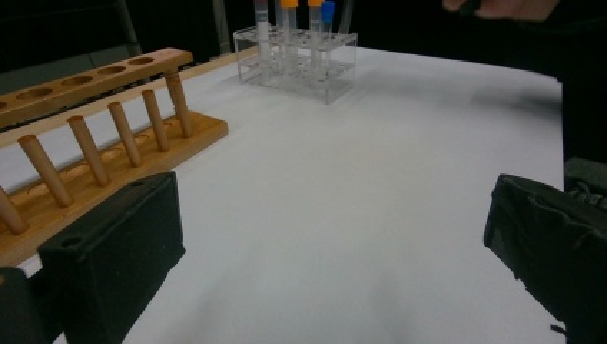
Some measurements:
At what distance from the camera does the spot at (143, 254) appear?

About 0.071 meters

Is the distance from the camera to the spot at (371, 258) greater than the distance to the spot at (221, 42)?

Nope

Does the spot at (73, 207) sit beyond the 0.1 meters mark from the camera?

Yep

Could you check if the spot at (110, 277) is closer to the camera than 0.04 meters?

Nope

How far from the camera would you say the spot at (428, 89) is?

About 0.444 meters

